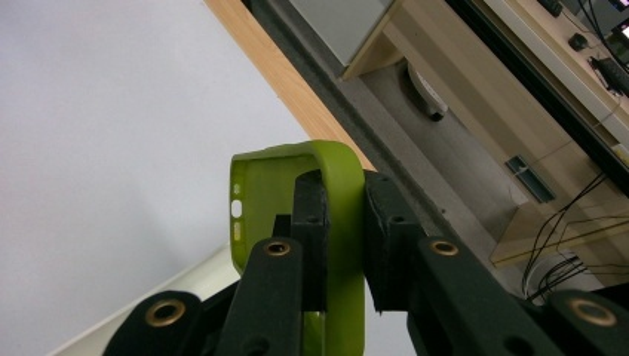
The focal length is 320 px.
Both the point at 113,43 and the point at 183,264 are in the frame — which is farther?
the point at 113,43

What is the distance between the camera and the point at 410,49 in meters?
1.425

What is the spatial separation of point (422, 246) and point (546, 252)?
1584 mm

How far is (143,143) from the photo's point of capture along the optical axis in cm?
36.4

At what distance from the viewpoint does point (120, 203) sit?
32.2 centimetres

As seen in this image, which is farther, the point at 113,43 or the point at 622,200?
the point at 622,200

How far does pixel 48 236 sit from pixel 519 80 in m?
1.048

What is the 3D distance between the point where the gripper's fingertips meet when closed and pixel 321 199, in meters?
0.025

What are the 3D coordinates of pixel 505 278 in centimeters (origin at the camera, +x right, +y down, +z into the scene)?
(88.5, 46.5, 148.1)

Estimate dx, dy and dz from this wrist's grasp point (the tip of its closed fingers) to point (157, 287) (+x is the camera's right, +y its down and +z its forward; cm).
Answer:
(-15.4, 9.6, 18.7)

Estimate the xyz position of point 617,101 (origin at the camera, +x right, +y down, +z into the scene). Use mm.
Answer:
(979, -245, 1032)

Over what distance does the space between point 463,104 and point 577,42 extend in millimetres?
410

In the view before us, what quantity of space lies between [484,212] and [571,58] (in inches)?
34.30

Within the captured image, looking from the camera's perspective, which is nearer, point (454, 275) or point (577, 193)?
point (454, 275)

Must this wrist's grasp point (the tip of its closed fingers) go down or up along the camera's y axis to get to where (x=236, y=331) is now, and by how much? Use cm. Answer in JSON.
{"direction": "down", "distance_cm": 1.7}

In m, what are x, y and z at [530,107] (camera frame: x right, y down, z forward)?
(0.805, -0.261, 1.189)

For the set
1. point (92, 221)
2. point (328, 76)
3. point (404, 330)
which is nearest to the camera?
point (92, 221)

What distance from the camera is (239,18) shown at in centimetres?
58.3

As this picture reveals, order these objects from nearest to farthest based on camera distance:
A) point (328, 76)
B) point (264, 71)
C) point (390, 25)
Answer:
1. point (264, 71)
2. point (390, 25)
3. point (328, 76)

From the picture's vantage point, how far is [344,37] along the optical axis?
1585 mm

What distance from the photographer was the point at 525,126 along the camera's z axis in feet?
4.002

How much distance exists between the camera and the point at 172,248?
32.3 cm

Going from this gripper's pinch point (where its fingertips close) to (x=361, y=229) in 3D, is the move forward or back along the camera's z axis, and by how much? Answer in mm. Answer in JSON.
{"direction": "back", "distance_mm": 17}

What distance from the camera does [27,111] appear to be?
0.324 m

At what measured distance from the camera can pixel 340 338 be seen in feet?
0.305

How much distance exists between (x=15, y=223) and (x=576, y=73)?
4.620 ft

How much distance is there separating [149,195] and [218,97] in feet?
0.573
